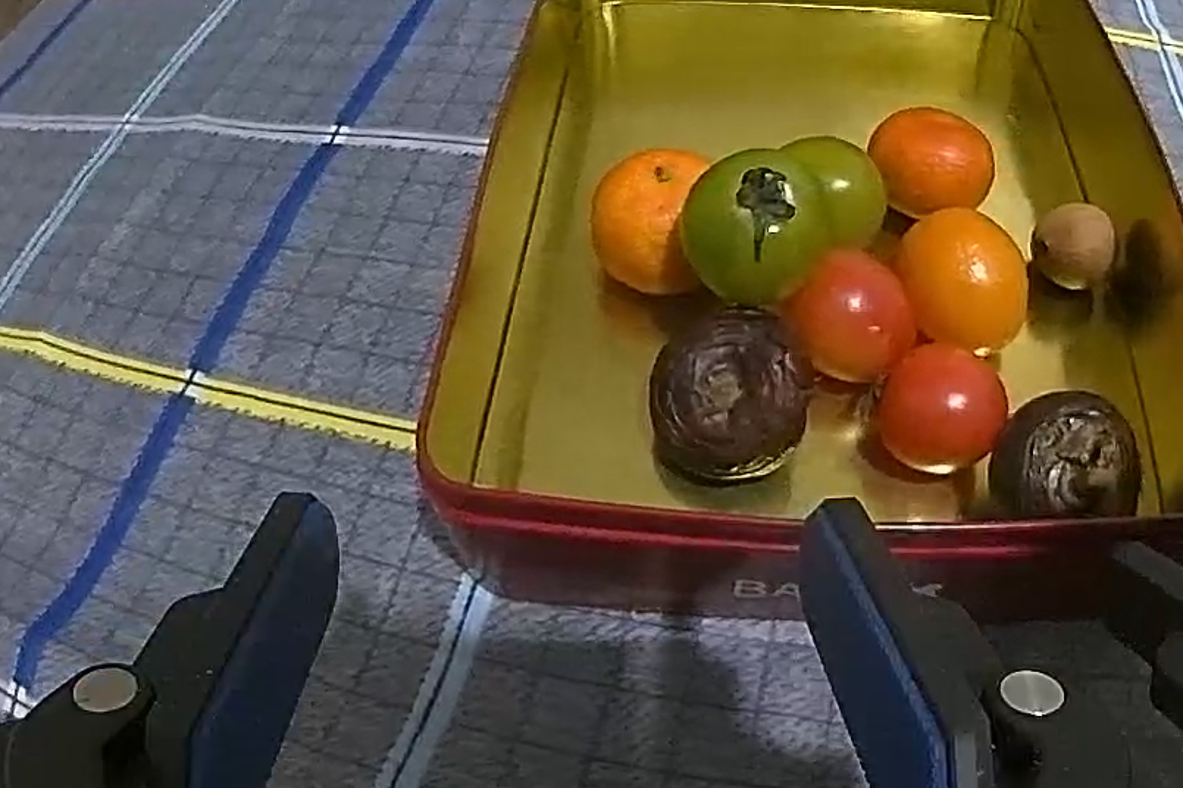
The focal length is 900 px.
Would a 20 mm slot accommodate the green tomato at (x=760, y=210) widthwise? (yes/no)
no

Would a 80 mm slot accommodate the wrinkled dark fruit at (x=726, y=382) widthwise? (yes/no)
yes

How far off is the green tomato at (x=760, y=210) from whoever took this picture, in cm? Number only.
19.7

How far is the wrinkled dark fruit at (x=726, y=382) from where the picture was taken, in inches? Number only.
8.0

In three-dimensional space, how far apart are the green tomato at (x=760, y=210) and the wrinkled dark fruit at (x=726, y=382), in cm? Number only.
4.0

